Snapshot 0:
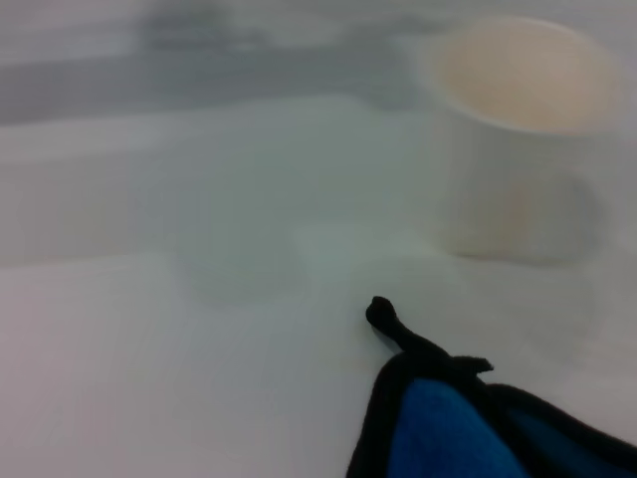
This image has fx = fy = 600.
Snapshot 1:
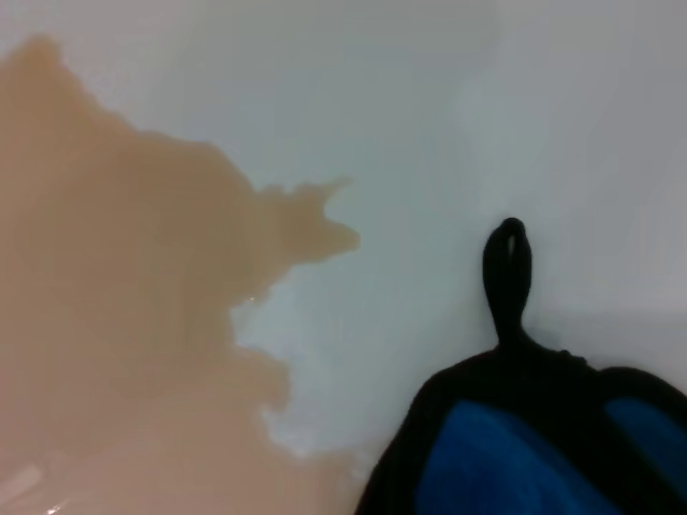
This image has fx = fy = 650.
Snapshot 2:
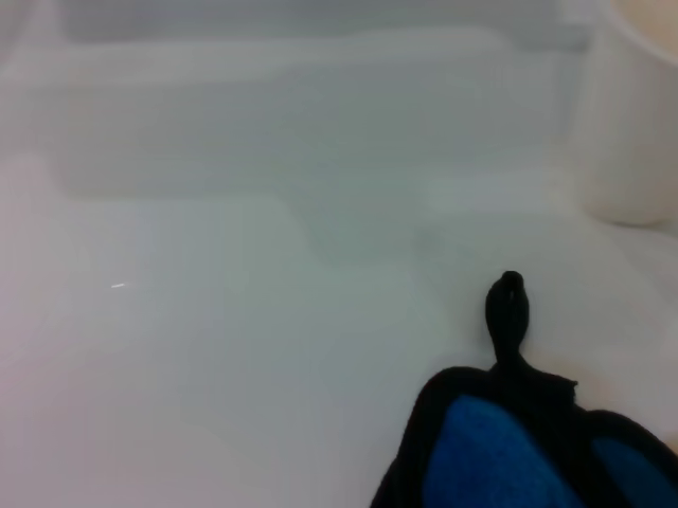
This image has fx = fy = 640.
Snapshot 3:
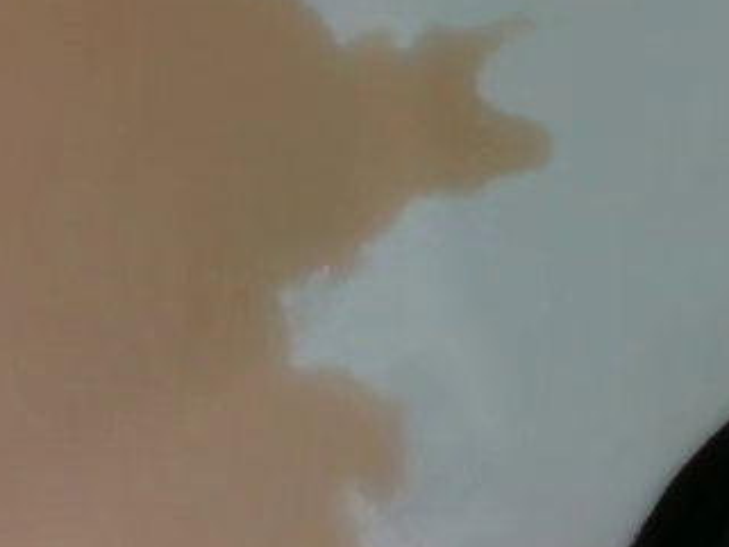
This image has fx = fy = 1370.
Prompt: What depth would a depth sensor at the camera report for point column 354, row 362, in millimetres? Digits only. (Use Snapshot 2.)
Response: 200

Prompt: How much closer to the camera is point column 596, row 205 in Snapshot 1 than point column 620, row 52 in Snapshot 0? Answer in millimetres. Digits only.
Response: 144

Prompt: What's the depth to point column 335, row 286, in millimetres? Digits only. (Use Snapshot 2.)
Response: 215

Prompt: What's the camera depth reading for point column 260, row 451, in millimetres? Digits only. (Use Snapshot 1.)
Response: 177

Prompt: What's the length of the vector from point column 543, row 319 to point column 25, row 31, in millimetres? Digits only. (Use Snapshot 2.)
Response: 252

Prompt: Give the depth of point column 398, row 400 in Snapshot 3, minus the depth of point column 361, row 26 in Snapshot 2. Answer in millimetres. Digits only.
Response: -101

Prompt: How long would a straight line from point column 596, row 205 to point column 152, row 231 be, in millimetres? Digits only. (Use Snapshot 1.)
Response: 133

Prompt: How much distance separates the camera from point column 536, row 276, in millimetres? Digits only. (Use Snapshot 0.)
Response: 242

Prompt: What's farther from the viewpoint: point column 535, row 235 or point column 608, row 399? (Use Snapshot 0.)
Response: point column 535, row 235

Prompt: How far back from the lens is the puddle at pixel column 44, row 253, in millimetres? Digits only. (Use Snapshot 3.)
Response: 199

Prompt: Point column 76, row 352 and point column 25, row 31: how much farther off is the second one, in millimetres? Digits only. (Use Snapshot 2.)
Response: 86

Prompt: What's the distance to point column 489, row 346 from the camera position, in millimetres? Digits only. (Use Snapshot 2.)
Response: 204

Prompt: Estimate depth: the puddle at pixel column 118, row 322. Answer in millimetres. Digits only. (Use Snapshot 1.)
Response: 184

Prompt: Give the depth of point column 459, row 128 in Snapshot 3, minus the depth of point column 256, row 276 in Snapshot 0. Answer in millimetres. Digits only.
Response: -40

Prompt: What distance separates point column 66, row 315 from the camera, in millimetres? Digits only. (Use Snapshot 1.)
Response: 184

